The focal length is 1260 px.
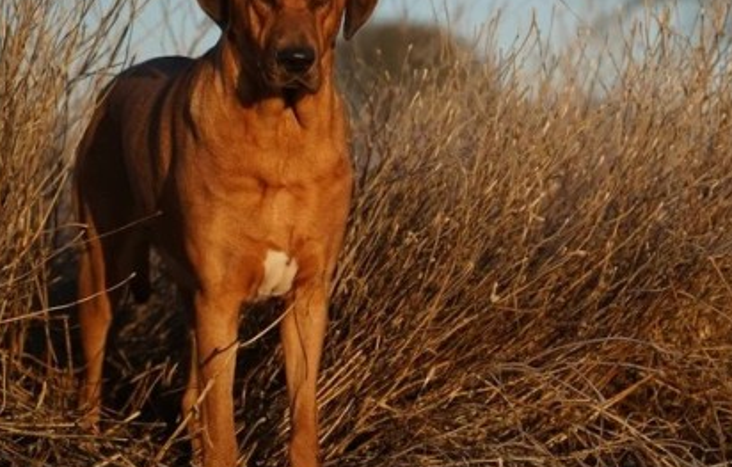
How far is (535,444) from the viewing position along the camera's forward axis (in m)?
3.68

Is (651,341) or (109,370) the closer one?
(651,341)

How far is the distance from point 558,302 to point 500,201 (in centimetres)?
40

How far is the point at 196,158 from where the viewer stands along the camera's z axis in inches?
145

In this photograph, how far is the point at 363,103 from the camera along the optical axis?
519 cm

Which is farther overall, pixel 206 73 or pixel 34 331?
pixel 34 331

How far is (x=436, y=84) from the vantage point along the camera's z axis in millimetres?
5006

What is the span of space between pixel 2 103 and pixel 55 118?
2.06ft

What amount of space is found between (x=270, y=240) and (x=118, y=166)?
1.07m

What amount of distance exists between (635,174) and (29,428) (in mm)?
2188

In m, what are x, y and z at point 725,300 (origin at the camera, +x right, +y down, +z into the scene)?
(1.27, 0.24, 4.36)

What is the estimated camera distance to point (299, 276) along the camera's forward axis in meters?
3.73

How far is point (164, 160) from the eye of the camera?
393 centimetres

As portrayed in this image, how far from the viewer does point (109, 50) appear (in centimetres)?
421

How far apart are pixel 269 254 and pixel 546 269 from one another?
0.98 m

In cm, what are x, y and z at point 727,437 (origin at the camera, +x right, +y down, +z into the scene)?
(124, 70, 427)

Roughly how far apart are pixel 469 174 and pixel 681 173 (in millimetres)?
778

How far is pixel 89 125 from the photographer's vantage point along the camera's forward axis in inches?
180

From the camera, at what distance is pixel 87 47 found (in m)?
4.04

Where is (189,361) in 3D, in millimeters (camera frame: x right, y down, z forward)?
(-598, 433, 4409)

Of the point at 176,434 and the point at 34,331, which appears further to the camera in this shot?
the point at 34,331
